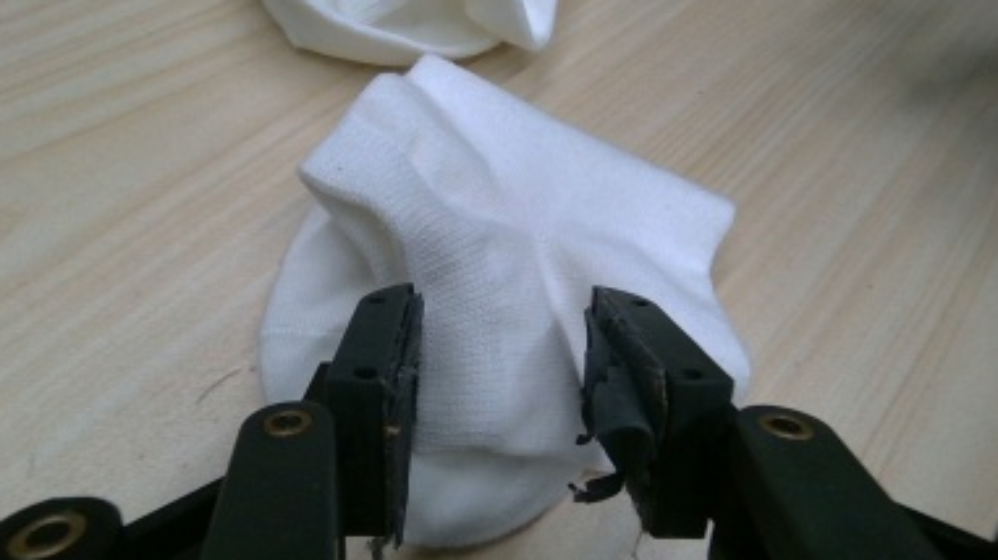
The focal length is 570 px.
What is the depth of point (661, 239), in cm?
11.1
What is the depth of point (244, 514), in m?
0.053
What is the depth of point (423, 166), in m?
0.099
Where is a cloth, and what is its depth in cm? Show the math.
Position in the image: (375, 27)
Opposite edges: (284, 28), (551, 28)
Span in pixels = 551 - 284 = 267 px
Actual span ≈ 7.0 cm
Depth = focal length · actual span / span in pixels = 570 · 7.0 / 267 = 14.9 cm
